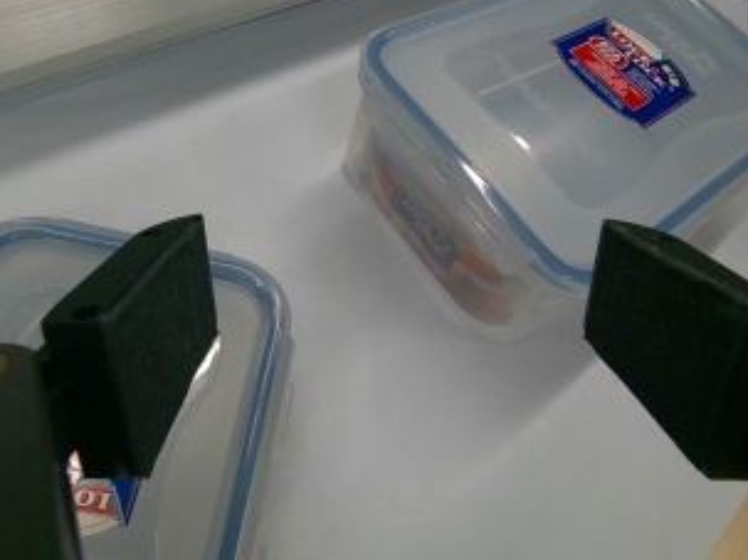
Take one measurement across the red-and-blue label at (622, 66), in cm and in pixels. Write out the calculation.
Real size ≈ 5.1 cm
Edges: (583, 27), (668, 113)
Apparent size = sqrt((668 - 583)^2 + (113 - 27)^2) = 121 px
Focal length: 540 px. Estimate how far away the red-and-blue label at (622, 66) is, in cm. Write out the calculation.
Distance from the camera = focal length * real size / apparent size = 540 * 5.1 / 121 = 22.8 cm
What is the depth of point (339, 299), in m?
0.218
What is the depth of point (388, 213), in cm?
23.4
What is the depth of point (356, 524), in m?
0.178
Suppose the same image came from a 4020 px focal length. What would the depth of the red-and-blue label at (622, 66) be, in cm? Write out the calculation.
Distance from the camera = focal length * real size / apparent size = 4020 * 5.1 / 121 = 169.4 cm
